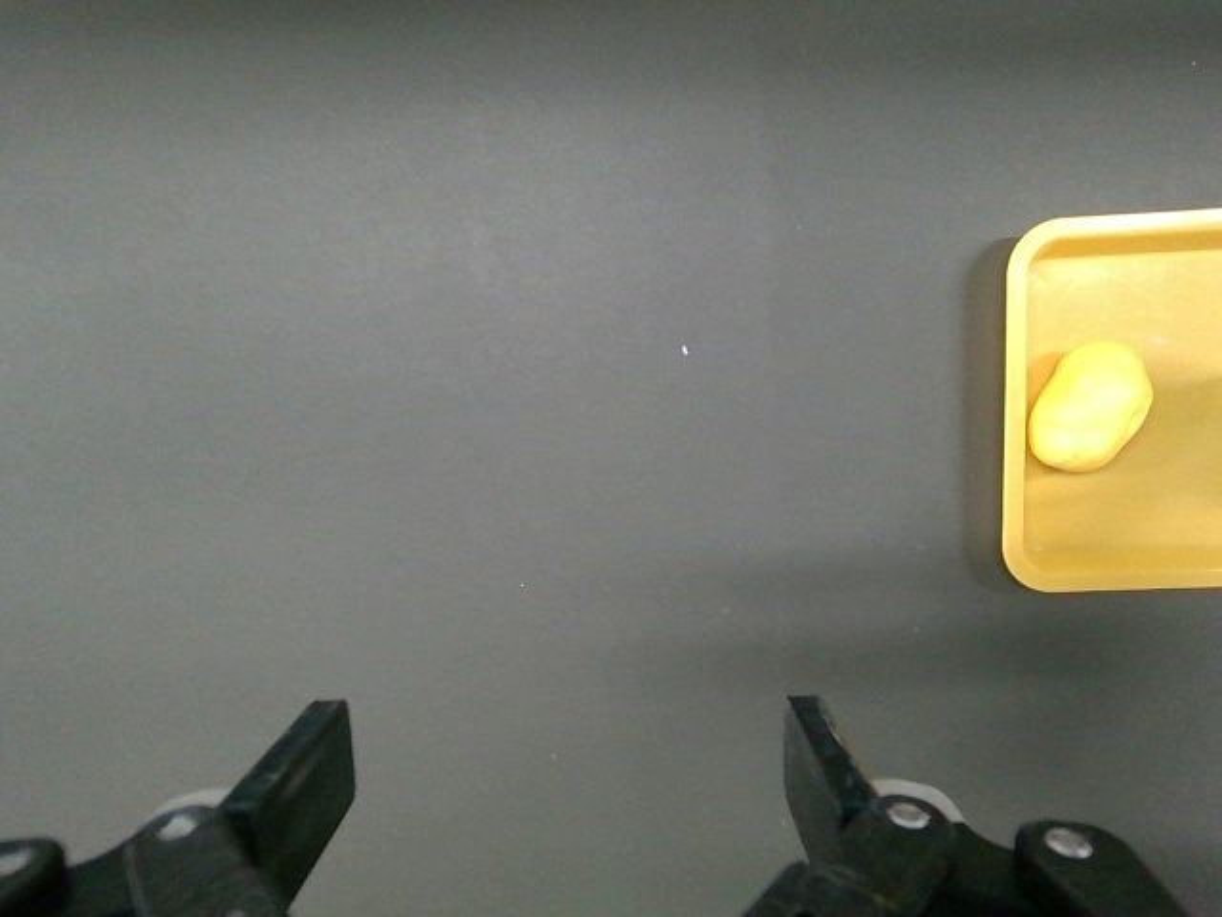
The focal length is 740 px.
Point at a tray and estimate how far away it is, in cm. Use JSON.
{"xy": [1018, 553], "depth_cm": 53.3}
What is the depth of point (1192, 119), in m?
0.514
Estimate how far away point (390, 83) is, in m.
0.541
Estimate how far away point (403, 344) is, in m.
0.565
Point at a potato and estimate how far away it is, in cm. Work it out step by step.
Pixel: (1091, 404)
Edge pixels: (1054, 468), (1129, 346)
Size in pixels = sqrt((1129 - 1054)^2 + (468 - 346)^2) = 143 px
True size ≈ 9.6 cm
Depth = focal length * true size / size in pixels = 740 * 9.6 / 143 = 49.7 cm
